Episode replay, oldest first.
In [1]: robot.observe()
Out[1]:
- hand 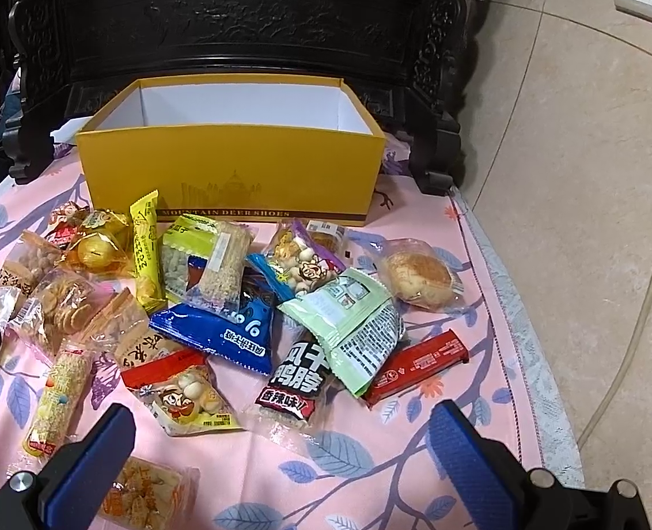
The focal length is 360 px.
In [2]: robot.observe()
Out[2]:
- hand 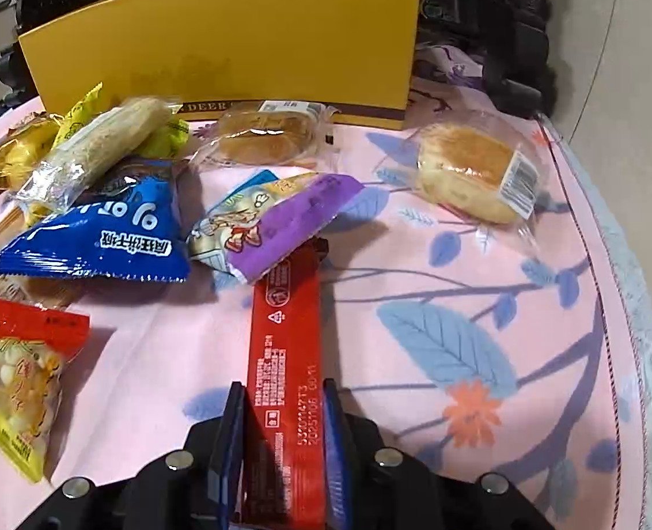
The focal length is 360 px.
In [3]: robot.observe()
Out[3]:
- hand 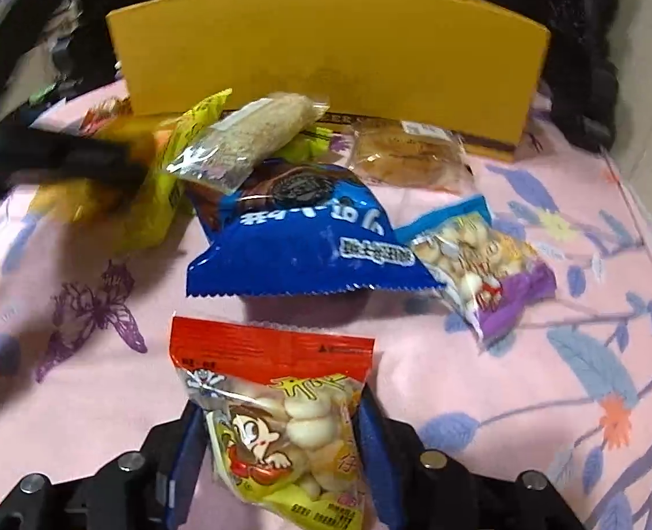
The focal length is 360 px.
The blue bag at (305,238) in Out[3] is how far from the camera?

129 mm.

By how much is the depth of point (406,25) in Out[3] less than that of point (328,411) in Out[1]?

61 mm.

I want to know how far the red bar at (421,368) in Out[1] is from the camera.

278 mm.

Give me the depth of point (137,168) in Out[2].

166 mm.

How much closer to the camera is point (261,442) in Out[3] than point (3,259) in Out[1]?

212 mm.

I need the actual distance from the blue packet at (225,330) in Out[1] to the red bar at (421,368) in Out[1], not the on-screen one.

160 mm.

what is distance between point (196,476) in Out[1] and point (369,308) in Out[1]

179 mm.

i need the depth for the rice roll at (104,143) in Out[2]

160 mm.

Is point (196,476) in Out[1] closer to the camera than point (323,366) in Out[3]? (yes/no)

No.

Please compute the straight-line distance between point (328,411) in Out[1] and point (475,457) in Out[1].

189 mm.

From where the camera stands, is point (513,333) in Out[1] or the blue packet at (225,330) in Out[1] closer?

The blue packet at (225,330) in Out[1].

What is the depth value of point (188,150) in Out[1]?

321 mm.

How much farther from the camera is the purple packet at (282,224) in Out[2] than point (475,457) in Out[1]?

56 mm.

